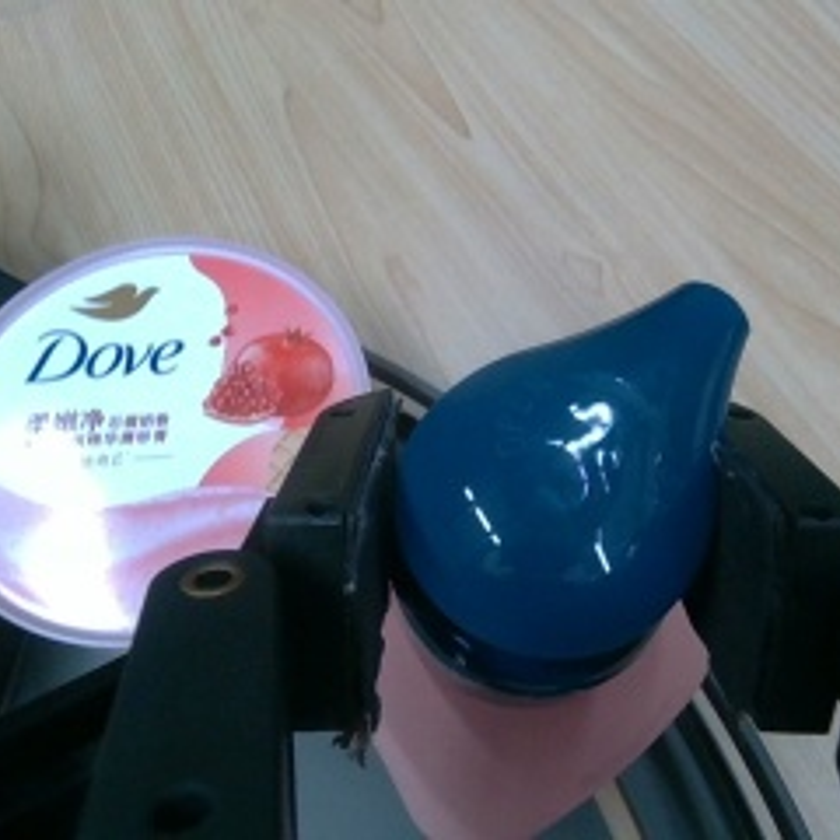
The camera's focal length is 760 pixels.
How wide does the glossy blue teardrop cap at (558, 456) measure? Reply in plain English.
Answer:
It measures about 3.7 centimeters.
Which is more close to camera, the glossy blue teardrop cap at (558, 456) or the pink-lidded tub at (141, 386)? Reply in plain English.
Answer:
The nearer one is the glossy blue teardrop cap.
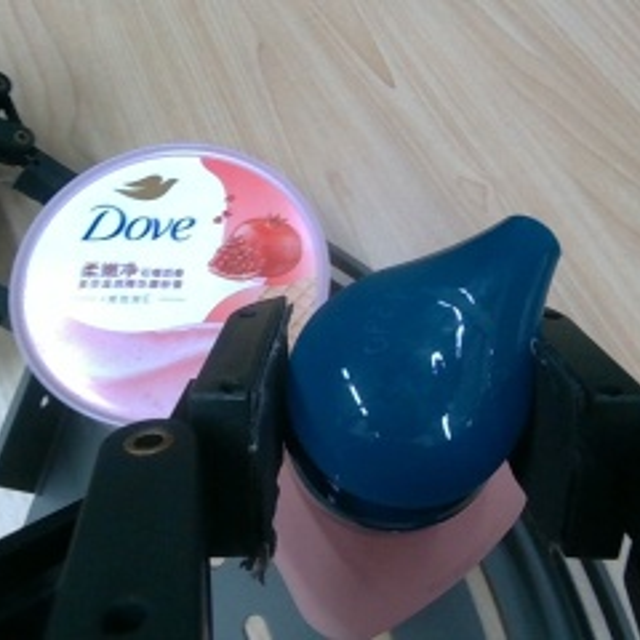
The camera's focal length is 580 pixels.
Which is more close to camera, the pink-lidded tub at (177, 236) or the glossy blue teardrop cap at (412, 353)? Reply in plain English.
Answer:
The nearer one is the glossy blue teardrop cap.
